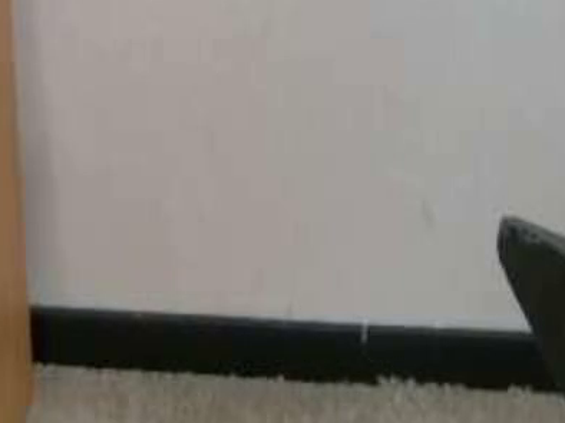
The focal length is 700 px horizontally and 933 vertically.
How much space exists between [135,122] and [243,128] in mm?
108

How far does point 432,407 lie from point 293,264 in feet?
0.632

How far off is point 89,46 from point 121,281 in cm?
20.1

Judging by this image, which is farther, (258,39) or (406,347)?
(406,347)

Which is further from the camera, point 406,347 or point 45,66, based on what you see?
point 406,347

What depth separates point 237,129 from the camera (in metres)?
0.707

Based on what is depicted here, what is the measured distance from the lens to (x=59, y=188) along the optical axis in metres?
0.701

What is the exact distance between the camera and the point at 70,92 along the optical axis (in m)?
0.668

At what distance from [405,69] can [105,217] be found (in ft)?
1.058

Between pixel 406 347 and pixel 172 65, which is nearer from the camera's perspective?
pixel 172 65

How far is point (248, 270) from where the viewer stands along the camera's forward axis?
30.13 inches

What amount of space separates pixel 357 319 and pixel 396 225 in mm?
94

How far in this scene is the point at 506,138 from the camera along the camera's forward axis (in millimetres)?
749

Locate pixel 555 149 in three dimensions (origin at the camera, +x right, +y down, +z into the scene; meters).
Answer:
(0.272, -0.048, 0.761)

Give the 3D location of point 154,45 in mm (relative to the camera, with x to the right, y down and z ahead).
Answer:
(-124, -121, 665)

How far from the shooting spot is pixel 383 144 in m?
0.734

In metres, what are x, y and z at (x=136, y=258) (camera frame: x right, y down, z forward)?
(-0.157, 0.038, 0.742)

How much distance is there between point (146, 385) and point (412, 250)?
0.307 meters

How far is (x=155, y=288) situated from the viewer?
29.85 inches

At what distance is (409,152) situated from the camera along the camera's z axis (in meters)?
0.741

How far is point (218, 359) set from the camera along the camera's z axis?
2.599ft
